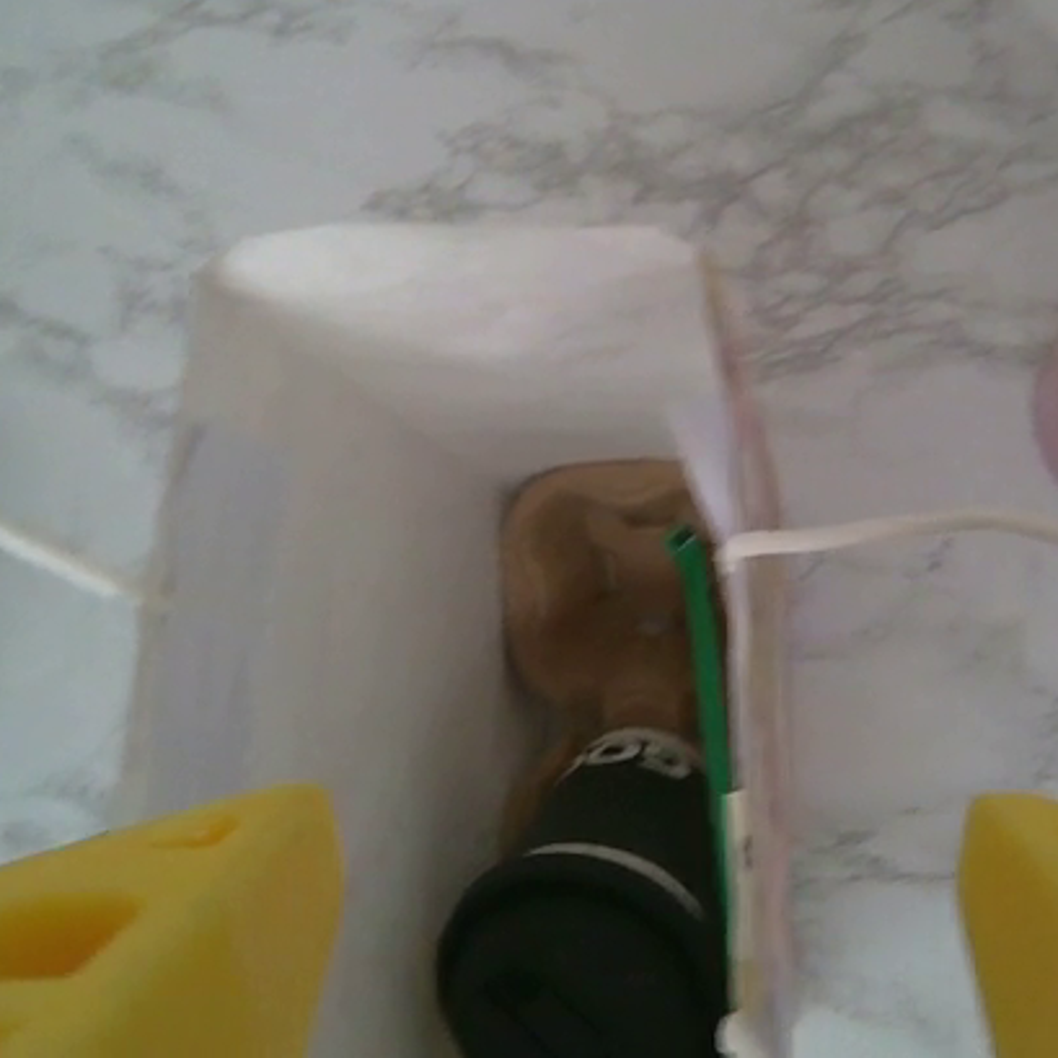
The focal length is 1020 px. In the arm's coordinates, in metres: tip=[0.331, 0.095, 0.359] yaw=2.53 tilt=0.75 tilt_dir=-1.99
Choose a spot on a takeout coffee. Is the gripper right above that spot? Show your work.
Takeout coffee: pixel (585, 935)
Spot straight below the gripper: (734, 807)
Offset right in the picture ≈ -0.055 m
Offset up in the picture ≈ -0.040 m
Picture right, in the arm's axes = (cos(yaw), sin(yaw)) = (cos(2.53), sin(2.53)) = (-0.819, 0.574)
Picture up, in the arm's axes = (-sin(yaw), cos(yaw)) = (-0.574, -0.819)
Move = offset right * picture right + offset up * picture up = -0.055 * (-0.819, 0.574) + (-0.040) * (-0.574, -0.819) = (0.068, 0.001) m
Target = tip + move = (0.331, 0.095) + (0.068, 0.001) = (0.399, 0.096) m
Length of the move = sqrt(0.068^2 + 0.001^2) = 0.068 m
Lined up (within 0.02 m)? 0.068 >= 0.02, so no
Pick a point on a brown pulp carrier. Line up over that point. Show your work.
Brown pulp carrier: pixel (593, 567)
Spot straight below the gripper: (734, 807)
Offset right in the picture ≈ -0.081 m
Offset up in the picture ≈ 0.086 m
Picture right, in the arm's axes = (cos(yaw), sin(yaw)) = (cos(2.53), sin(2.53)) = (-0.819, 0.574)
Picture up, in the arm's axes = (-sin(yaw), cos(yaw)) = (-0.574, -0.819)
Move = offset right * picture right + offset up * picture up = -0.081 * (-0.819, 0.574) + 0.086 * (-0.574, -0.819) = (0.017, -0.117) m
Target = tip + move = (0.331, 0.095) + (0.017, -0.117) = (0.348, -0.022) m
Length of the move = sqrt(0.017^2 + (-0.117)^2) = 0.118 m
Lined up before moving (within 0.02 m)? 0.118 >= 0.02, so no
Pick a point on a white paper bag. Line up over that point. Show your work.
White paper bag: pixel (347, 516)
Spot straight below the gripper: (734, 807)
Offset right in the picture ≈ -0.112 m
Offset up in the picture ≈ 0.071 m
Picture right, in the arm's axes = (cos(yaw), sin(yaw)) = (cos(2.53), sin(2.53)) = (-0.819, 0.574)
Picture up, in the arm's axes = (-sin(yaw), cos(yaw)) = (-0.574, -0.819)
Move = offset right * picture right + offset up * picture up = -0.112 * (-0.819, 0.574) + 0.071 * (-0.574, -0.819) = (0.051, -0.122) m
Target = tip + move = (0.331, 0.095) + (0.051, -0.122) = (0.382, -0.027) m
Length of the move = sqrt(0.051^2 + (-0.122)^2) = 0.132 m
Lined up before moving (within 0.02 m)? 0.132 >= 0.02, so no
